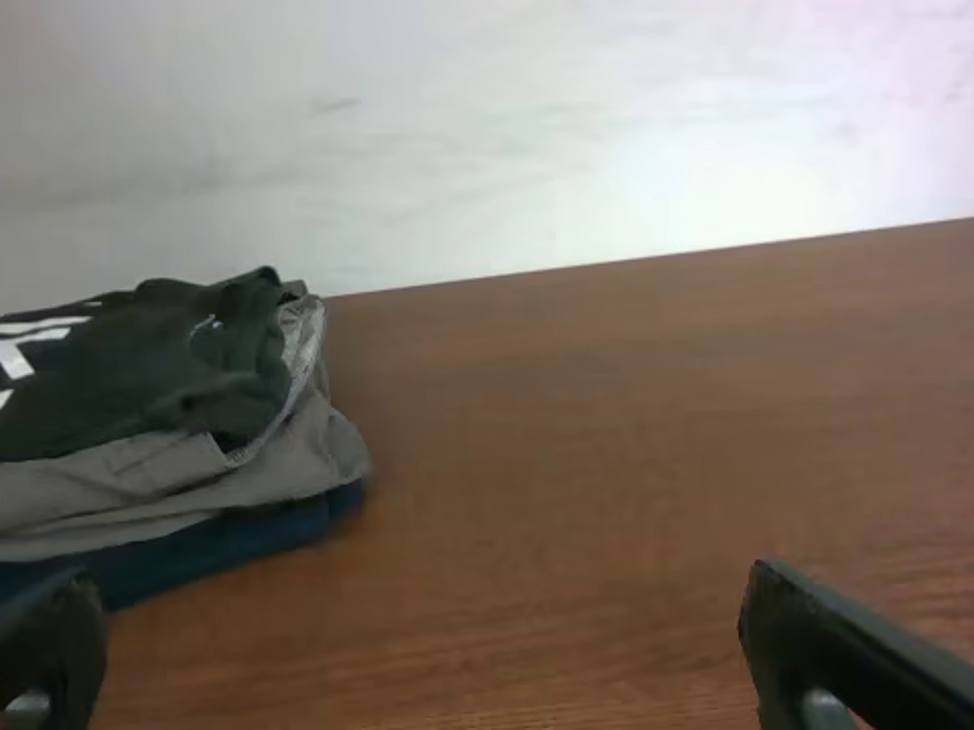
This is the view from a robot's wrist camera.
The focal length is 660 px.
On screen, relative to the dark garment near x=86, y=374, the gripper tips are lower.
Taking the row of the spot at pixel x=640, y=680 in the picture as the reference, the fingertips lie above it.
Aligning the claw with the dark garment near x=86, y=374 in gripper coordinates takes 19.4 centimeters to the left and 9.6 centimeters down.
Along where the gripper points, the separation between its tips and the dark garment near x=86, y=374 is 26.2 centimeters.
